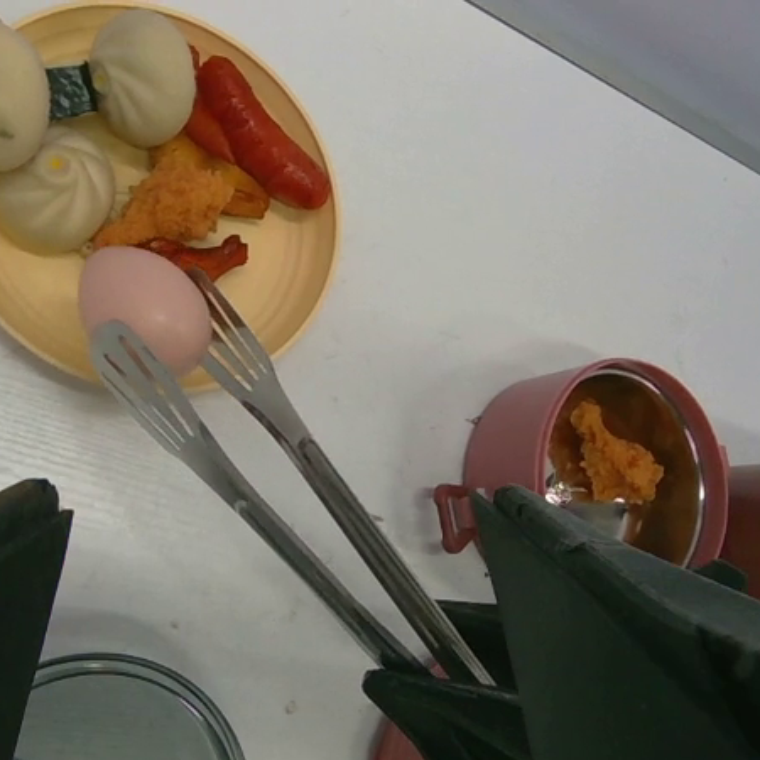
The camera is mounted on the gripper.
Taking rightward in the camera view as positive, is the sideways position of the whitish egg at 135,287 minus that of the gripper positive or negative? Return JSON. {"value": "negative"}
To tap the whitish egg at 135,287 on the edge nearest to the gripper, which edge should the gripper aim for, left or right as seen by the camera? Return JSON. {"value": "right"}
